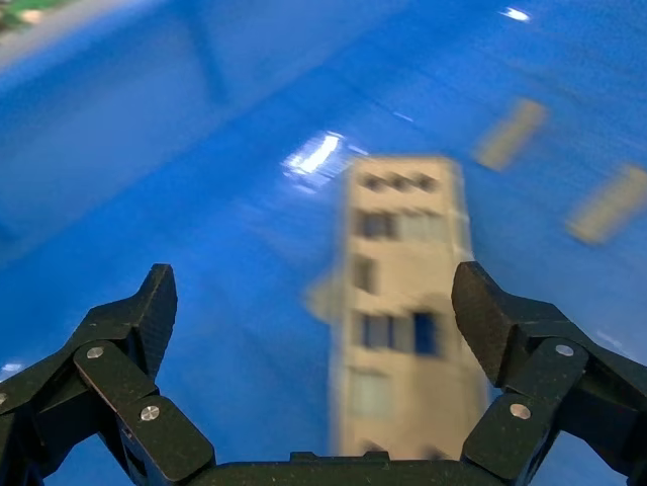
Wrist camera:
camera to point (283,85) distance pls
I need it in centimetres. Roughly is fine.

About 24 cm

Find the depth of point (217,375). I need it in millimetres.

About 162 mm

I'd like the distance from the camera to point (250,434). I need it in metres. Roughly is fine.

About 0.15 m

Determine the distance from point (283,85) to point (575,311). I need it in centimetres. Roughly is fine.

About 17 cm

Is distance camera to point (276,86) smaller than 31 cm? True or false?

True

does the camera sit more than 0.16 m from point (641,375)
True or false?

False

